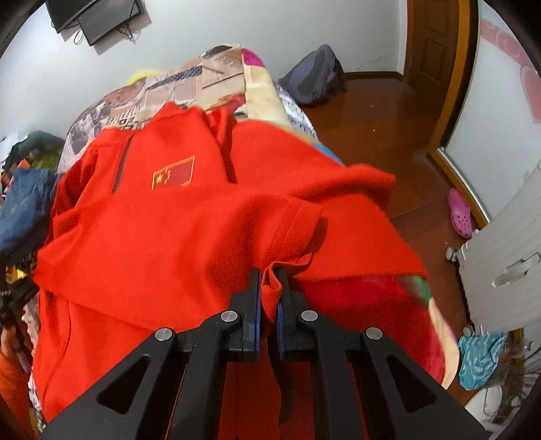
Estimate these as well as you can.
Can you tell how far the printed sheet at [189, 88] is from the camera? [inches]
Around 19.5 inches.
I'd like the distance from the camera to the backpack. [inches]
About 39.5 inches from the camera.
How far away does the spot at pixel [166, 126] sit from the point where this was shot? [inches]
It's roughly 9.7 inches from the lens.
